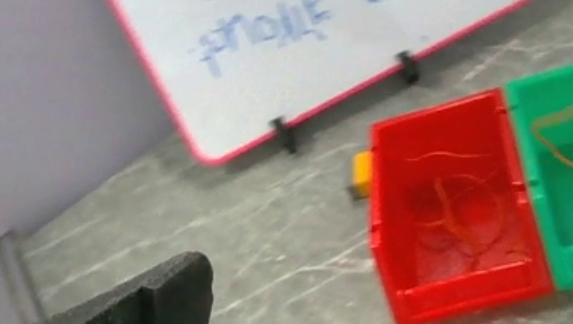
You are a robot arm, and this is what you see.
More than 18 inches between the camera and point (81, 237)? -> yes
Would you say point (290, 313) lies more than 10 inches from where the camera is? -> yes
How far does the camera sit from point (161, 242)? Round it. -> 29 inches
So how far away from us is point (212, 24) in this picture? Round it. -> 30 inches
